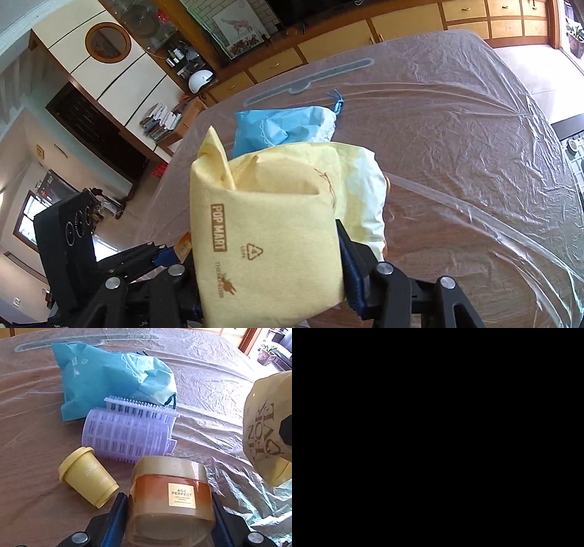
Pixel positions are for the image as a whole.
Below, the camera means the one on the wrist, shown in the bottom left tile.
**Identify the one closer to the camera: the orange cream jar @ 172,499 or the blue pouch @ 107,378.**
the orange cream jar

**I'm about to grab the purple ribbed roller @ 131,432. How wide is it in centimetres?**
7 cm

